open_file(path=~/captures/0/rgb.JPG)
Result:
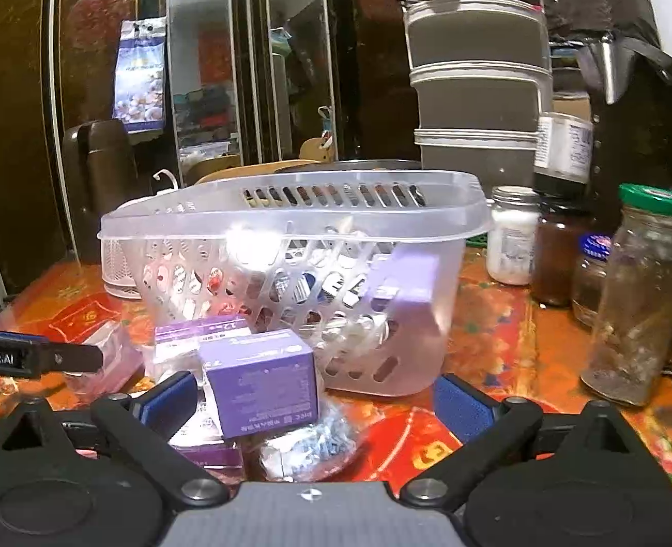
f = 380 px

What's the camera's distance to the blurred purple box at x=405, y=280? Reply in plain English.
The blurred purple box at x=405, y=280 sits about 8.3 in away.
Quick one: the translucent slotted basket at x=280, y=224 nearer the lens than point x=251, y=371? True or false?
false
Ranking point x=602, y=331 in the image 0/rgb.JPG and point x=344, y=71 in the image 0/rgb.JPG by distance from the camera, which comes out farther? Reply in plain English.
Point x=344, y=71 in the image 0/rgb.JPG is deeper.
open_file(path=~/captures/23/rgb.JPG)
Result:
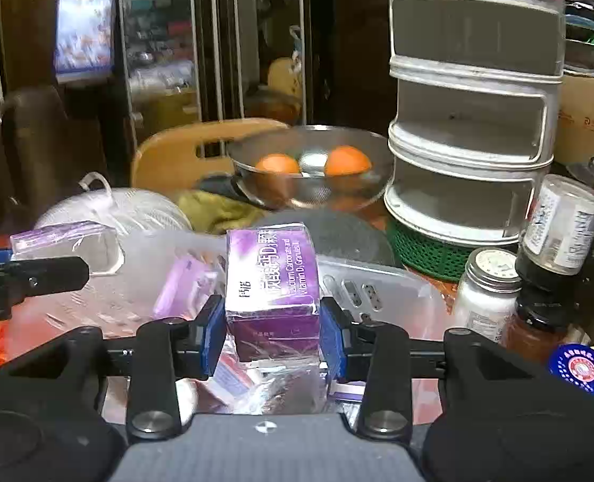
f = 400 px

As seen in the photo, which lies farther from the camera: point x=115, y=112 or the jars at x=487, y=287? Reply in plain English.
The farther one is point x=115, y=112.
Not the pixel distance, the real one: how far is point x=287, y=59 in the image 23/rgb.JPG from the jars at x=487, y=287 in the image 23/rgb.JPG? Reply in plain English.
39.4 in
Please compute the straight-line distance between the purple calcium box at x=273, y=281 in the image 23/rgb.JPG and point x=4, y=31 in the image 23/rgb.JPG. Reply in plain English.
Estimated: 45.5 in.
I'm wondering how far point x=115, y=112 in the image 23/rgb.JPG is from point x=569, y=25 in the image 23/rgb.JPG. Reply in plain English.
Around 44.9 in, point to point.
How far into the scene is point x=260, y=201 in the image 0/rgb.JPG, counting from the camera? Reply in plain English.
15.9 in from the camera.
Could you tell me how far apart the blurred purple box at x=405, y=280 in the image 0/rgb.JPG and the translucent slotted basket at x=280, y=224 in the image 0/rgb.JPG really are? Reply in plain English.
About 2.9 in, straight-line.
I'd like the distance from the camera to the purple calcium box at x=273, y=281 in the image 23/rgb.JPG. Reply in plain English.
Approximately 5.4 in.
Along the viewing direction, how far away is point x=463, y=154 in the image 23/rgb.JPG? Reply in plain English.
16.8 in or so.
